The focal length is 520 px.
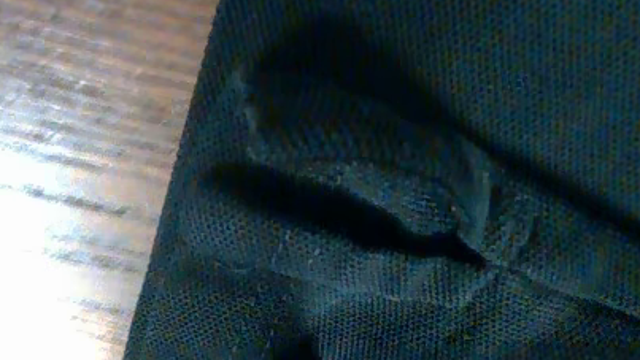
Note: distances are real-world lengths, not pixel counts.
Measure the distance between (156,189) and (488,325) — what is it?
57 mm

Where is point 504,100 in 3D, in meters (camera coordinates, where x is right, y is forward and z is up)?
(0.024, 0.070, 0.011)

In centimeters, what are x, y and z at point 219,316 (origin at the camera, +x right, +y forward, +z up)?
(-1.7, 8.4, -2.3)

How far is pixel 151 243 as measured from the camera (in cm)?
8.3

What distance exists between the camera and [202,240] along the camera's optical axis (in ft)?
0.253

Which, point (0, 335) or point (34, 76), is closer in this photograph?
point (34, 76)

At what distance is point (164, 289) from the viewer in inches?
3.32

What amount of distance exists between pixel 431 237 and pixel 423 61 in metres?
0.026

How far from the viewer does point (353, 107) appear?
6.9 centimetres

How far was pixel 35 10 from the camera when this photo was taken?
0.068 m

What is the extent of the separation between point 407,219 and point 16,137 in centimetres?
6.0

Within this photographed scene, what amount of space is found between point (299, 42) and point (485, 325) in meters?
0.053

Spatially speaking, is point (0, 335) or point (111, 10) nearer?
point (111, 10)

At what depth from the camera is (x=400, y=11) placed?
65 millimetres

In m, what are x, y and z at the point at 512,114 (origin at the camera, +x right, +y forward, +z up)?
(0.026, 0.071, 0.009)

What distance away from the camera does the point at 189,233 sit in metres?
0.078

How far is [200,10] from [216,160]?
0.021m

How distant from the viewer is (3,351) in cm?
9.5

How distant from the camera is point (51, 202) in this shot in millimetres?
80
